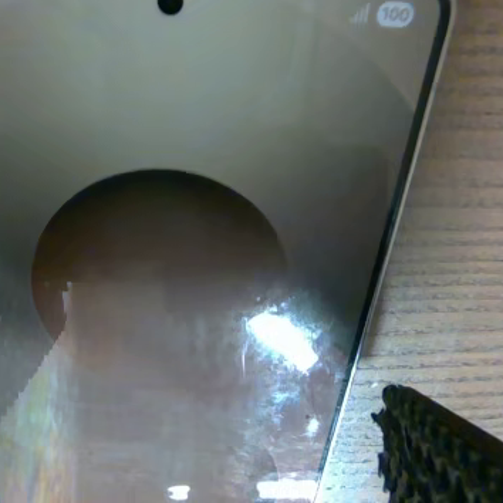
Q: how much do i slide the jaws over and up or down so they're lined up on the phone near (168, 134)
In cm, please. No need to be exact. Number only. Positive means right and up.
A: 0, 6
